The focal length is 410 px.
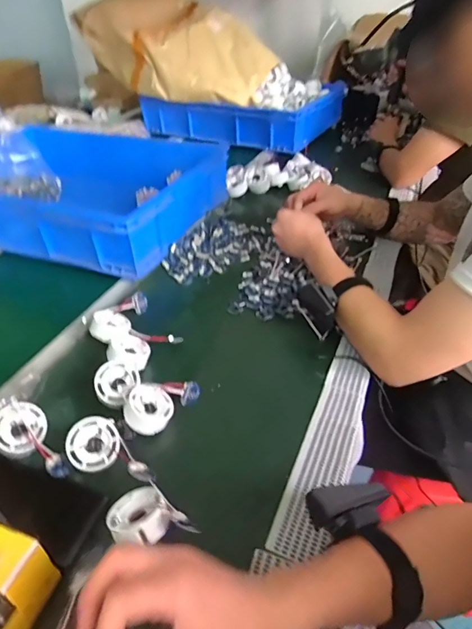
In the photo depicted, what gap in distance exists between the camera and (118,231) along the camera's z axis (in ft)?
2.198

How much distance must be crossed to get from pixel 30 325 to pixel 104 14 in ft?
3.199

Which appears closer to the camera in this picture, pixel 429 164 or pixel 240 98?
pixel 429 164

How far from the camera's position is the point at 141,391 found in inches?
19.70

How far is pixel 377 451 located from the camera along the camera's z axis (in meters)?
0.736

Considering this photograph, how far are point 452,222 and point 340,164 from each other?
49.2 centimetres

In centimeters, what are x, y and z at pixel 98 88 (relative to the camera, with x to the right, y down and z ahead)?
(-60.3, -98.8, 179.1)

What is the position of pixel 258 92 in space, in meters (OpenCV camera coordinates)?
(0.068, -0.666, 1.231)

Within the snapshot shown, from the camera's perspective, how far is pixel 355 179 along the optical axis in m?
1.171

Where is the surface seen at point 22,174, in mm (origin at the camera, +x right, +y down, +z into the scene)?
(-491, -323, 945)

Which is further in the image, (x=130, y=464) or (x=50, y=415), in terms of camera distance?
(x=50, y=415)

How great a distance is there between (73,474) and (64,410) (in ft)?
0.327

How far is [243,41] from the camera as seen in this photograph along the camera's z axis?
136.2cm

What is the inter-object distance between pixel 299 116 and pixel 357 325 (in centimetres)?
84.4

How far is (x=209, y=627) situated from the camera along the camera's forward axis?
0.837 ft

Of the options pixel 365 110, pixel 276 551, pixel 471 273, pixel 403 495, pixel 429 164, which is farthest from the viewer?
pixel 365 110

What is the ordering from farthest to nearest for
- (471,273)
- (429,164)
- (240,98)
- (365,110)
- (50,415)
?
(365,110) > (240,98) > (429,164) > (50,415) > (471,273)

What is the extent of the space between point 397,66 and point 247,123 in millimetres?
478

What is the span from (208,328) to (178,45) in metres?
1.009

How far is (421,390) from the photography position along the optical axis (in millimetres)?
624

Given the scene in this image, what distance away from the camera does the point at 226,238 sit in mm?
835

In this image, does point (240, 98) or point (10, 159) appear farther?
point (240, 98)

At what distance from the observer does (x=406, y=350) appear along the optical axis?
52.1 centimetres
